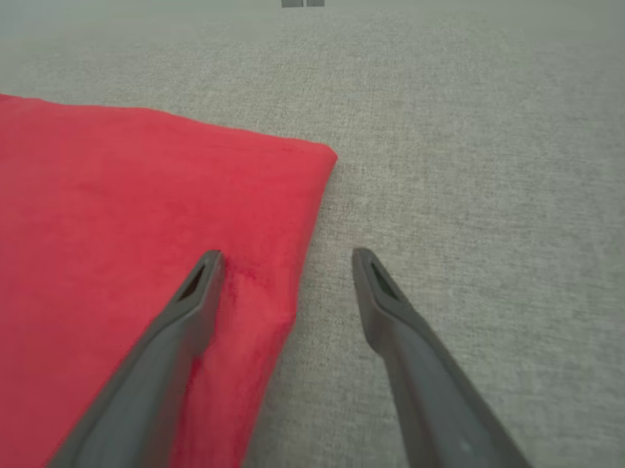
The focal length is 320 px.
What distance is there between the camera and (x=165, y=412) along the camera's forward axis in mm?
61

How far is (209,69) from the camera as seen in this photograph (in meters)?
0.22

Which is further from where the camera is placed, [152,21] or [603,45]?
[152,21]

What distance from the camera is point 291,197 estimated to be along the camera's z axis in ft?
0.39

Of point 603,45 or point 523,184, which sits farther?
point 603,45

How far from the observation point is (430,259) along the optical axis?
126 millimetres

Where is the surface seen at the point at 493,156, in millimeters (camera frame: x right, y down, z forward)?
(81, -35, 154)

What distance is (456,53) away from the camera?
8.30 inches

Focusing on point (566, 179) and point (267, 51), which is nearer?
point (566, 179)

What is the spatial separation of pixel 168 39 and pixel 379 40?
0.575 ft

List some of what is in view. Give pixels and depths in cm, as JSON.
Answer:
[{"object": "garment", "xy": [74, 246], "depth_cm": 10.0}]

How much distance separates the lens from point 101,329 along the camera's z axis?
8.8 centimetres

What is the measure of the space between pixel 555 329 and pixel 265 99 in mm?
172

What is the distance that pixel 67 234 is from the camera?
10.2 cm

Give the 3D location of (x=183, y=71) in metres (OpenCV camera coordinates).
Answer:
(-0.092, -0.117, 0.218)

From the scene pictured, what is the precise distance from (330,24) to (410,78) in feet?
0.34

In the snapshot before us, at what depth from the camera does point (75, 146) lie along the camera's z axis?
12.5 cm
